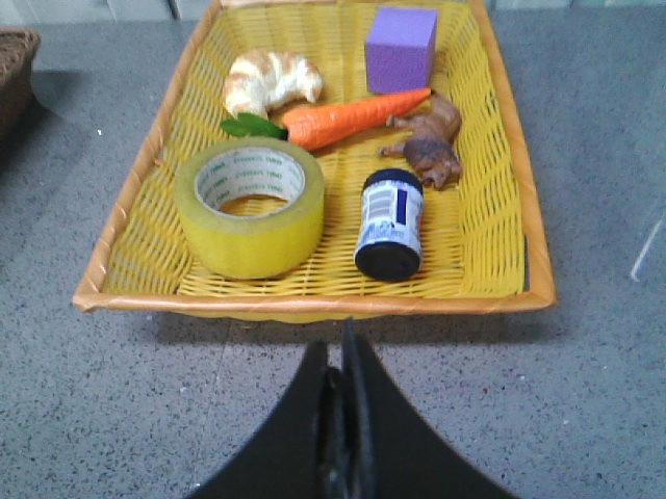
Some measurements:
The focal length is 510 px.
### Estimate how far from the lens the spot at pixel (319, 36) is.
56.1 cm

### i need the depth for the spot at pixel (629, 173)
44.9 cm

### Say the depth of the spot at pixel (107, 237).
35.1 cm

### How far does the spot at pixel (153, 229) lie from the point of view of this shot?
38.9 cm

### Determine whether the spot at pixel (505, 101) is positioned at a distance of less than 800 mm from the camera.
Yes

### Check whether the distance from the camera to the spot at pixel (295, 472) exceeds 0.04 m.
Yes

